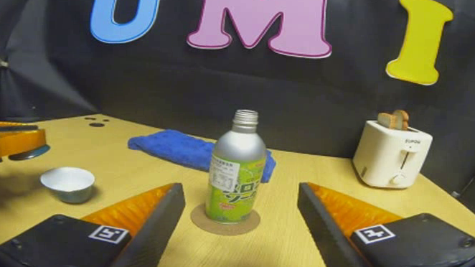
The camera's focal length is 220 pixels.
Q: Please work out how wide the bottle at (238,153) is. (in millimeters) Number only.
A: 60
